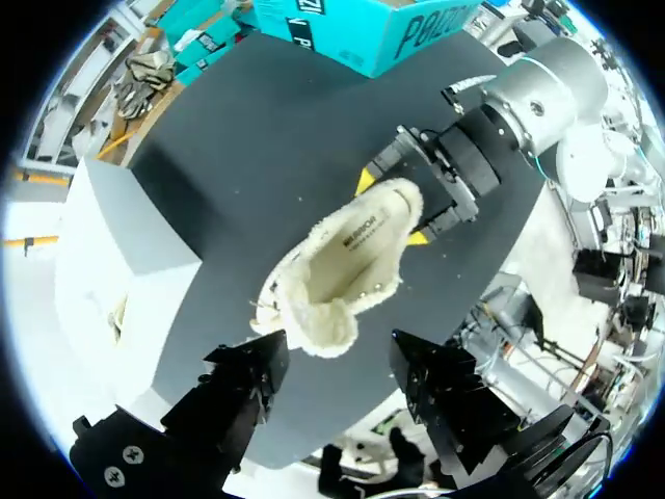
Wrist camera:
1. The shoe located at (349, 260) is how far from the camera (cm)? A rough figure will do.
28
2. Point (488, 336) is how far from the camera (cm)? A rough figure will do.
79
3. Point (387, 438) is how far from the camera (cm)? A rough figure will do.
116
